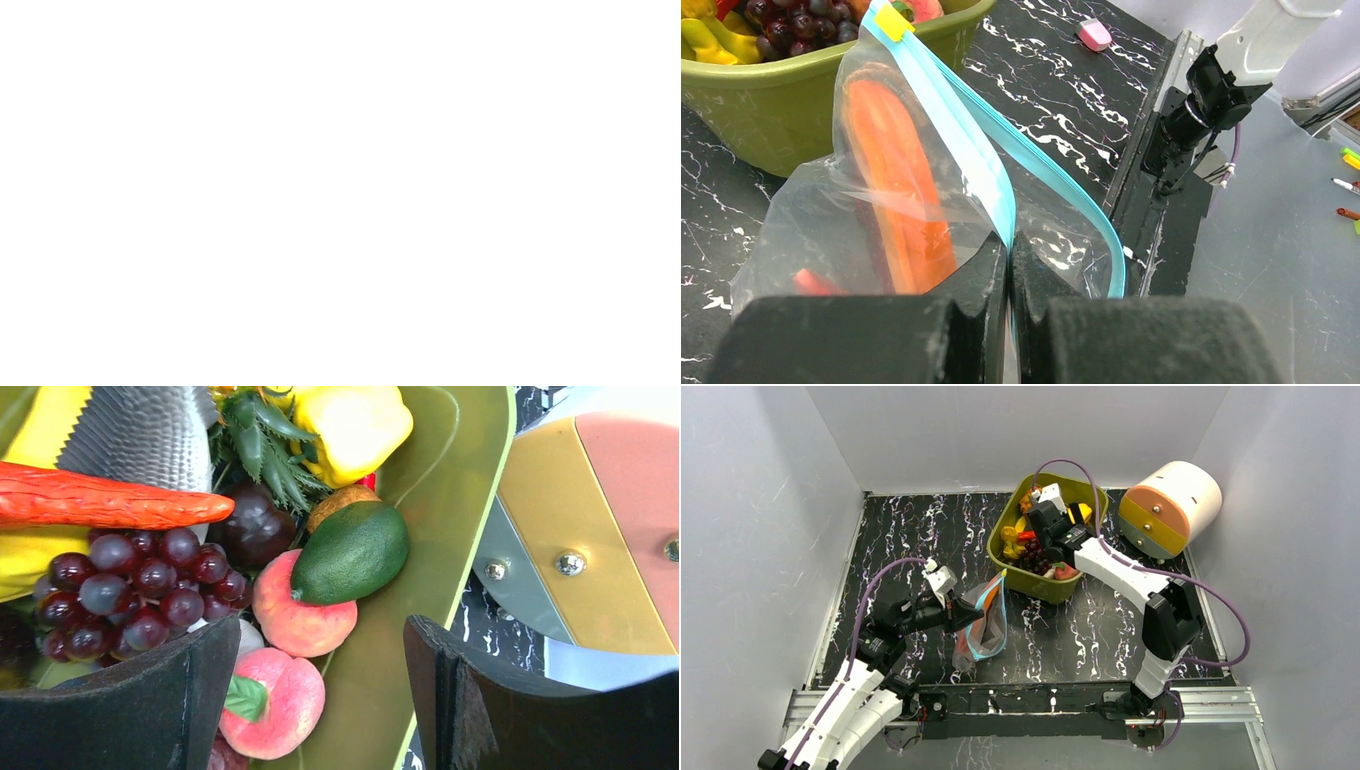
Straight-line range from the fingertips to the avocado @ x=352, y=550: 7 cm.
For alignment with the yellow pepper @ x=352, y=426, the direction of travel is right.
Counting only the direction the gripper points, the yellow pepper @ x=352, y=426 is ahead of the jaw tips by 16 cm.
